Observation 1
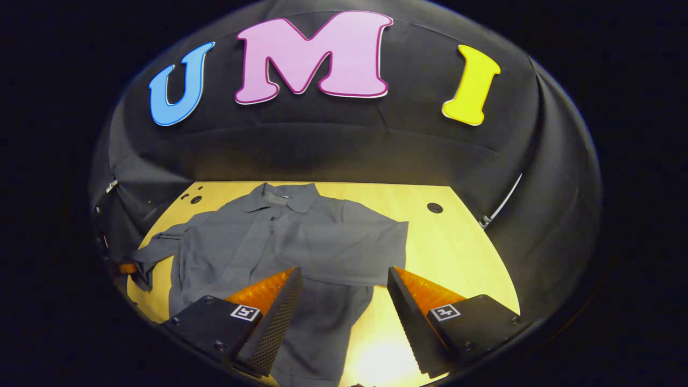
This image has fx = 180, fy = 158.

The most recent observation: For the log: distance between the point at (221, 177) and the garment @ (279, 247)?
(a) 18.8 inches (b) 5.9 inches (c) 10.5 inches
a
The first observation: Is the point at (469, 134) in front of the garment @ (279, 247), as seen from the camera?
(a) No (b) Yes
a
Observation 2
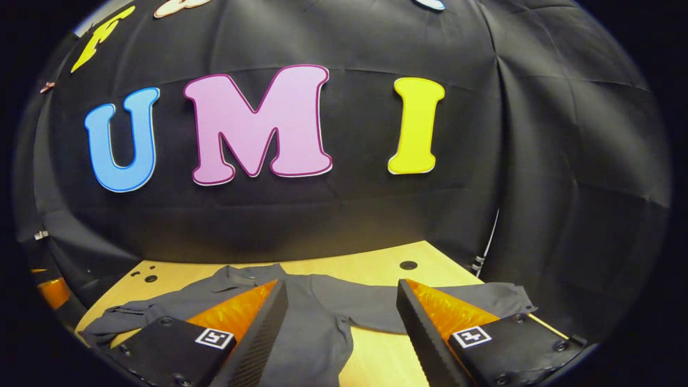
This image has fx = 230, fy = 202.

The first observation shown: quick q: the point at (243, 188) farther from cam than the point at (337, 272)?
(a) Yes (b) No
a
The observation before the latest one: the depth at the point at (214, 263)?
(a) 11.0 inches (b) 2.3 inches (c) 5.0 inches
a
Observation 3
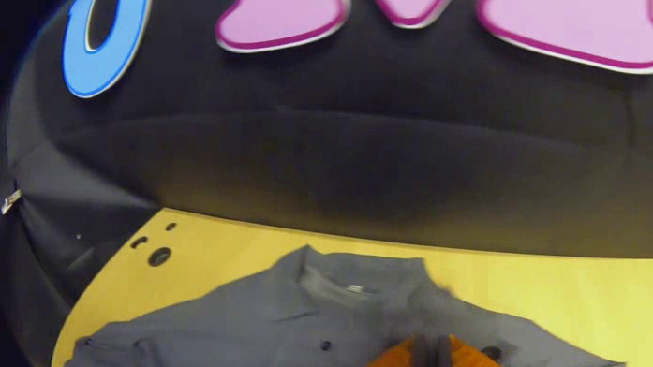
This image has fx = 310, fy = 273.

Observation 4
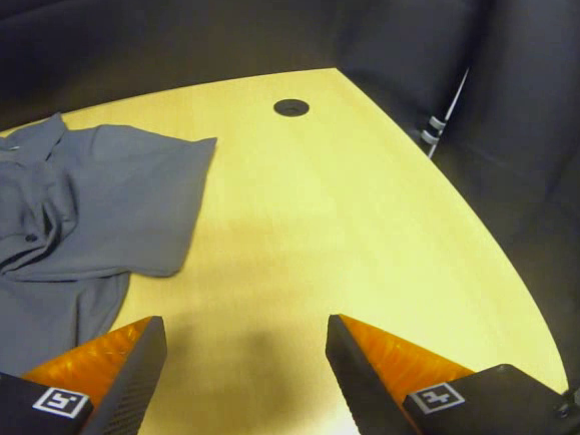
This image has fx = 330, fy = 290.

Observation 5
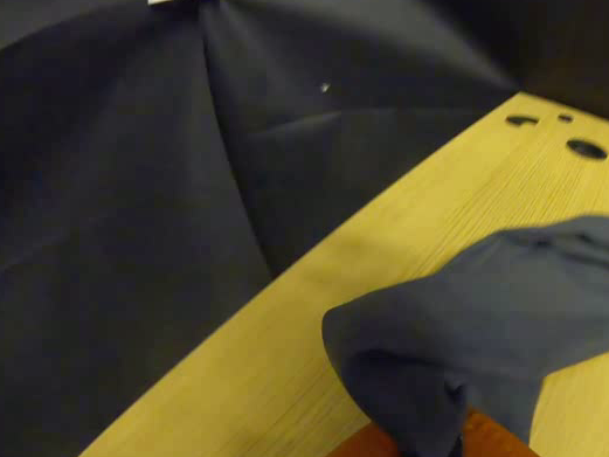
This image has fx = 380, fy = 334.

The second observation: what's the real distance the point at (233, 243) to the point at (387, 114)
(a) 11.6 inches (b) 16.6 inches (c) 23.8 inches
c
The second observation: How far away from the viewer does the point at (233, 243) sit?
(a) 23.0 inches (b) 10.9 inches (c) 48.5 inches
a
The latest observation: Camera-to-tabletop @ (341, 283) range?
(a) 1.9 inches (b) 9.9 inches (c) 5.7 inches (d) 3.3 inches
b
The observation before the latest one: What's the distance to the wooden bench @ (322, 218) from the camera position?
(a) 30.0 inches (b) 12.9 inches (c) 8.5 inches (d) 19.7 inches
b
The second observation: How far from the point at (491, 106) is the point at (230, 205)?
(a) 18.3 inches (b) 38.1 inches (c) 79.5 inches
b
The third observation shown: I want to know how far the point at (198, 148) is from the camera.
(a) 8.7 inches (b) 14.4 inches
b
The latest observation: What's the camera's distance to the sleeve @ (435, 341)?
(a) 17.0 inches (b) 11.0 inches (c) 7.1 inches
c
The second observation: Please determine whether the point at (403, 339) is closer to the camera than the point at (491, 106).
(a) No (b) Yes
b
